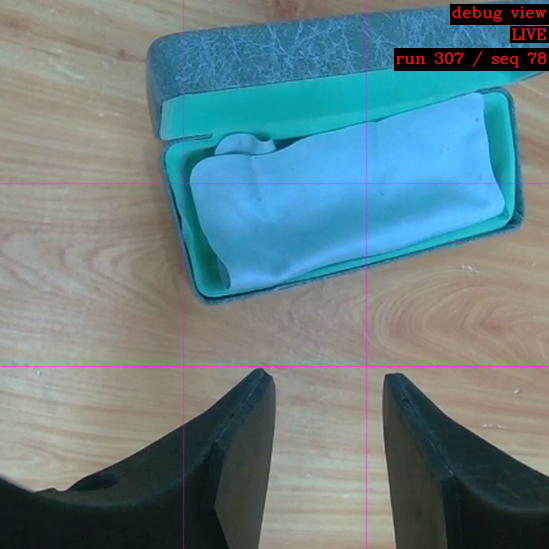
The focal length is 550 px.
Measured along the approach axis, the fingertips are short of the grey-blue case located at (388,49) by three inches.
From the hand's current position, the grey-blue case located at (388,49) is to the right.
